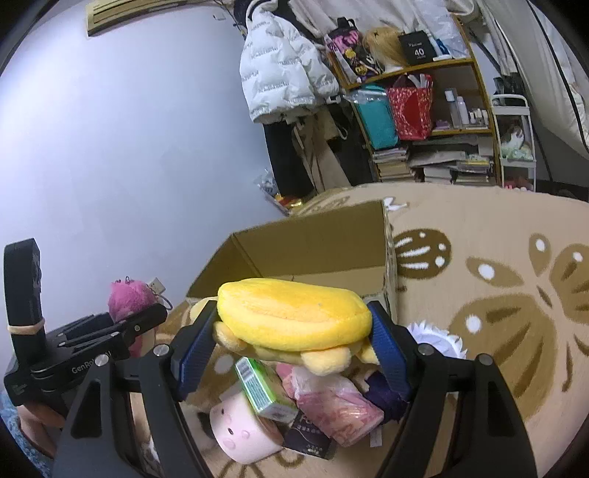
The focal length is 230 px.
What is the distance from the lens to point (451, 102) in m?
0.696

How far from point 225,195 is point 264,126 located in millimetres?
450

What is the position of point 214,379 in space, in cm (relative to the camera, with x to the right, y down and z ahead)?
(-11.3, 19.3, 26.8)

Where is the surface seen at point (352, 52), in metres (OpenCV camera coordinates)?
(0.276, -0.893, 0.752)

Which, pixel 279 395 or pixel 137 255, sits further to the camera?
pixel 137 255

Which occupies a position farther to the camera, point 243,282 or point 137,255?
point 137,255

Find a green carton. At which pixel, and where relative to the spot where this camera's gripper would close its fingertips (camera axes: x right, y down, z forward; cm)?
(261, 390), offset (-3.1, 10.3, 5.3)

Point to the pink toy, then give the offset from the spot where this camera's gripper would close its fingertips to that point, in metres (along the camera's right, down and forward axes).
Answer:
[129, 298], offset (-0.143, 0.011, 0.026)

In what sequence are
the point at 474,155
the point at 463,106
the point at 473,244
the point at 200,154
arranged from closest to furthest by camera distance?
the point at 473,244 < the point at 463,106 < the point at 474,155 < the point at 200,154

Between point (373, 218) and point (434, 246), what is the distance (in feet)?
0.408

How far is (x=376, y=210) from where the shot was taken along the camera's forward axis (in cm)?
26.1

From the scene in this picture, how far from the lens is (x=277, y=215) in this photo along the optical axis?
1.491 m

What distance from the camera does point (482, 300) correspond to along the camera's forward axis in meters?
0.193

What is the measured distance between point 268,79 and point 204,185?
664 mm

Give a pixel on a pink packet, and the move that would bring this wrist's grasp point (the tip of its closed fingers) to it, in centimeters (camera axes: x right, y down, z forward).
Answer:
[339, 408], offset (3.6, 9.9, 1.9)

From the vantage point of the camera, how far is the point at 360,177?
1211 mm

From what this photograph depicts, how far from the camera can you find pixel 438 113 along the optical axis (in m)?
0.825

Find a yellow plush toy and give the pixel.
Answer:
[295,313]

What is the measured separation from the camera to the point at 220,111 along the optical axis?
113.1cm

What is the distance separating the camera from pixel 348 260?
0.327 m

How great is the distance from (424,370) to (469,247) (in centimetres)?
29.9
